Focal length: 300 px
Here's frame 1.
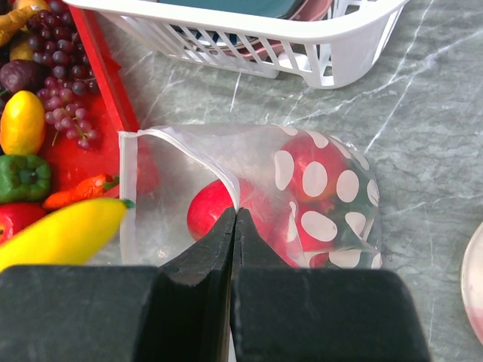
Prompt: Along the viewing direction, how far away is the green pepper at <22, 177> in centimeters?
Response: 42.6cm

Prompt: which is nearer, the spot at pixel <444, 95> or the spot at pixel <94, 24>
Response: the spot at pixel <444, 95>

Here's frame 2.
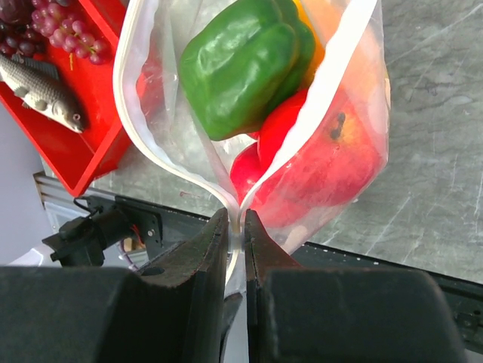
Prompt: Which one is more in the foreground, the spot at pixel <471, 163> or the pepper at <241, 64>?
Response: the pepper at <241, 64>

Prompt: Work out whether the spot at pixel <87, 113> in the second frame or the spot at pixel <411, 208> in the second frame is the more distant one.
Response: the spot at pixel <87, 113> in the second frame

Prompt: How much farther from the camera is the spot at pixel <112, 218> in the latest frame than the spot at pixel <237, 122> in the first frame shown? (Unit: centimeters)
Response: 13.5cm

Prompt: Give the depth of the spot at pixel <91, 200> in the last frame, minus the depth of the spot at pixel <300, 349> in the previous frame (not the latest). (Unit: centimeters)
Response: 57.8cm

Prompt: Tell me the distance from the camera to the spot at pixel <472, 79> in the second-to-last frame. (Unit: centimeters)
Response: 33.1cm

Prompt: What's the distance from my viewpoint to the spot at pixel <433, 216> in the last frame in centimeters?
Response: 31.3cm

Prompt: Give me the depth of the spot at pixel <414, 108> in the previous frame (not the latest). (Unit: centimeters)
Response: 34.3cm

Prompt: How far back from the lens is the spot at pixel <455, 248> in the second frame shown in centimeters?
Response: 31.4cm

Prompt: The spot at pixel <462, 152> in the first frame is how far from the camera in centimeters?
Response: 32.3cm

